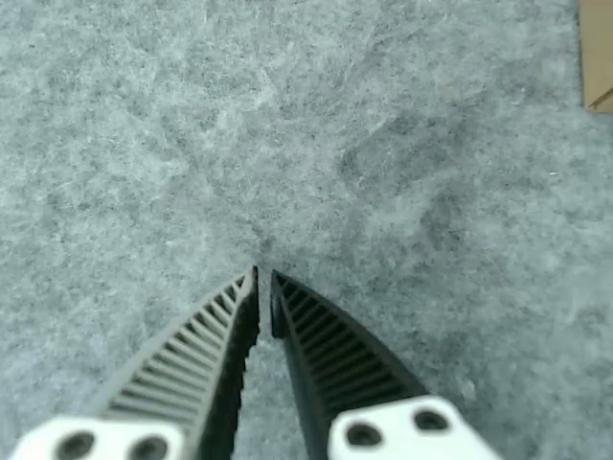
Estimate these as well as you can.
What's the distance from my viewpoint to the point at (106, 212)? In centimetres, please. Around 14.8 cm.
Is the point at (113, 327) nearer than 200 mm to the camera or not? Yes.
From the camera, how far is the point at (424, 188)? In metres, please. Around 0.147 m.
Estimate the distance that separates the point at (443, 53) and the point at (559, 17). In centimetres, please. Around 4.7 cm.
